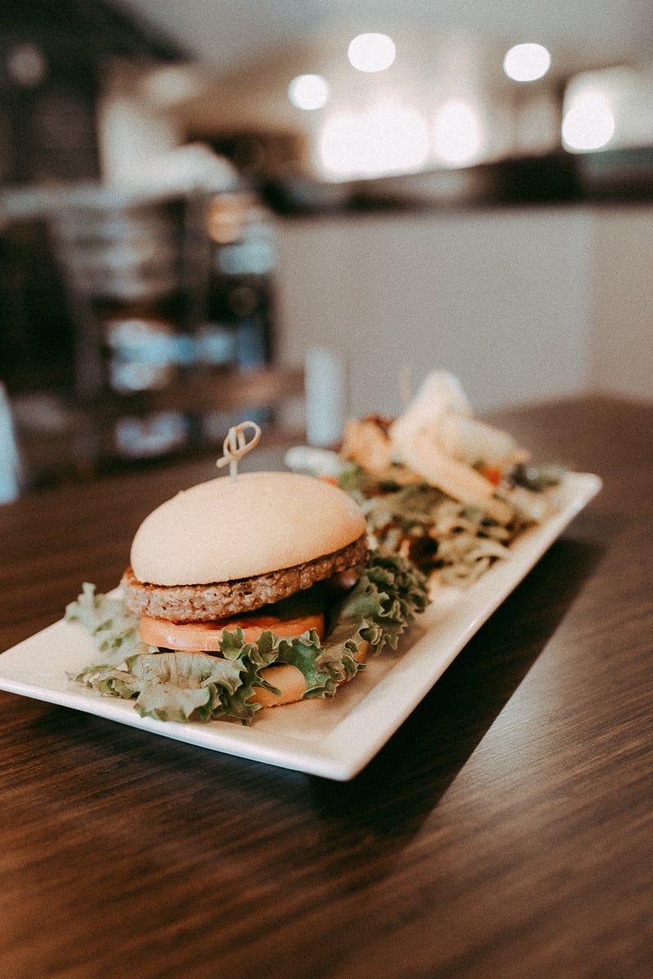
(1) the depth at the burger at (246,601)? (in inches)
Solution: 21.4 in
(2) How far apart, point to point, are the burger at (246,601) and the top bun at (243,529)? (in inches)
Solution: 1.2 in
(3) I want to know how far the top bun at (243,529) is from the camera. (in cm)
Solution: 54.5 cm
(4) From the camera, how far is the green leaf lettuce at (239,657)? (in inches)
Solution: 20.5 in
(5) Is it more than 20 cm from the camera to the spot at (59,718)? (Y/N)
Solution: Y
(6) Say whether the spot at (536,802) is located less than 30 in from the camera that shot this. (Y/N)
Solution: Y
